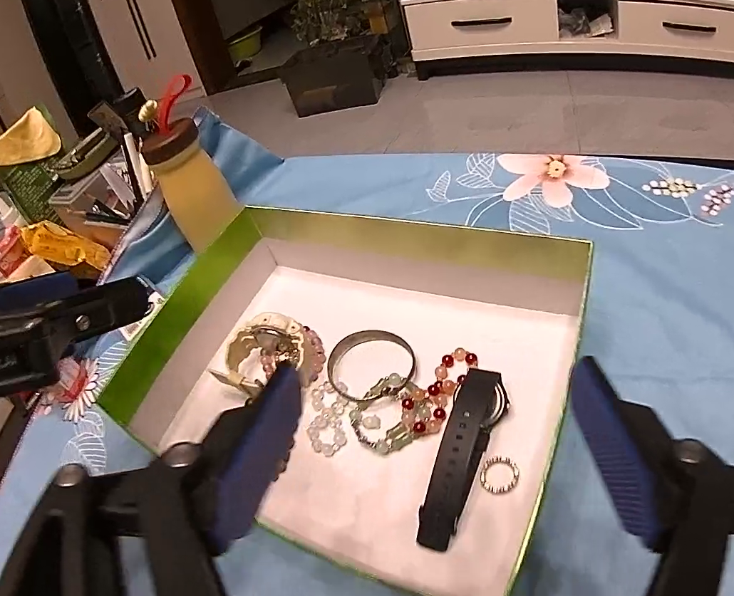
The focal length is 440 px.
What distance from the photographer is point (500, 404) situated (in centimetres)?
24.5

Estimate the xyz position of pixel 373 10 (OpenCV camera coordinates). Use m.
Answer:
(-0.018, -1.221, 1.592)

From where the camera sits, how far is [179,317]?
12.43 inches

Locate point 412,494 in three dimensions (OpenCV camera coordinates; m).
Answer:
(0.023, 0.115, 0.238)

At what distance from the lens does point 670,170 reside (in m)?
0.340

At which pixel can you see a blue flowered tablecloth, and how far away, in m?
(732, 300), 0.240 m

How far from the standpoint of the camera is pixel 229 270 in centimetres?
35.5

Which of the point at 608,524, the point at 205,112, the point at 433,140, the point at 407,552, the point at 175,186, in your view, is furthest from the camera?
the point at 433,140

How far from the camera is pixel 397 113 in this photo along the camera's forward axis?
60.87 inches

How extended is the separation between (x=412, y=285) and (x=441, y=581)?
8.29 inches

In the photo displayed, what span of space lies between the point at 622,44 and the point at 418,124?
87.2 cm

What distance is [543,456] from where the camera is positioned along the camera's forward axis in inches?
8.91

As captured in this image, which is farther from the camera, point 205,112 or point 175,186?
point 205,112

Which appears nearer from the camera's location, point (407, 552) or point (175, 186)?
point (407, 552)

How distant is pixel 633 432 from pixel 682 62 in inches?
74.78

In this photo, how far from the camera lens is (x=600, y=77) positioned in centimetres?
137.6

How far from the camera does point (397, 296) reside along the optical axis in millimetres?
338

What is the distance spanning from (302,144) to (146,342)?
1422 mm
